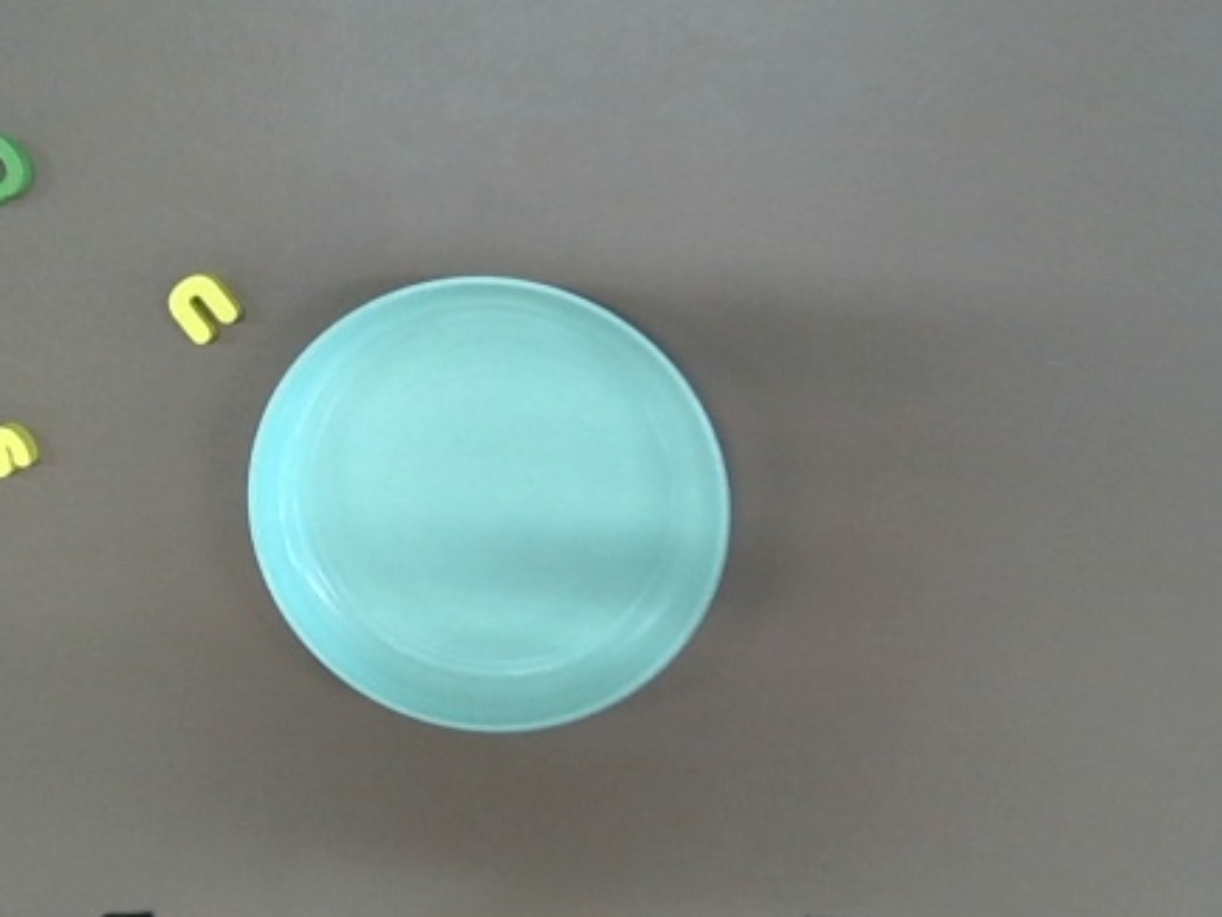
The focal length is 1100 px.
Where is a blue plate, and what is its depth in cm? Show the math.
Position in the image: (489, 503)
Edge pixels: (320, 337), (655, 672)
Size in pixels = √((655 − 320)² + (672 − 337)²) = 474 px
Physical size ≈ 19.9 cm
Depth = focal length × physical size ÷ size in pixels = 1100 × 19.9 ÷ 474 = 46.2 cm
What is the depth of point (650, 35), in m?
0.408
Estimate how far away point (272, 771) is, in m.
0.526
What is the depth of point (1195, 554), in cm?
46.9
